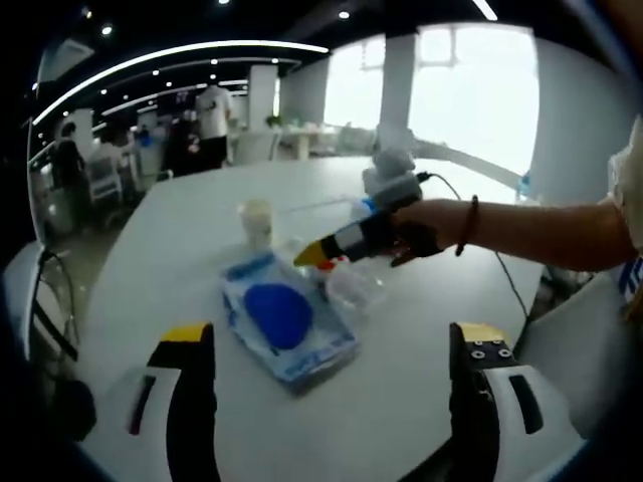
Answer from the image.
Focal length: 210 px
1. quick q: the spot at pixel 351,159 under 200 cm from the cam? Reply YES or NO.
YES
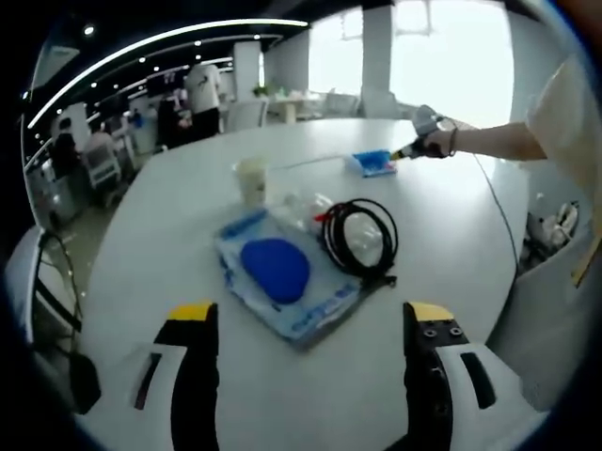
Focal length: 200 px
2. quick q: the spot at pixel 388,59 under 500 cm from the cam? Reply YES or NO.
YES
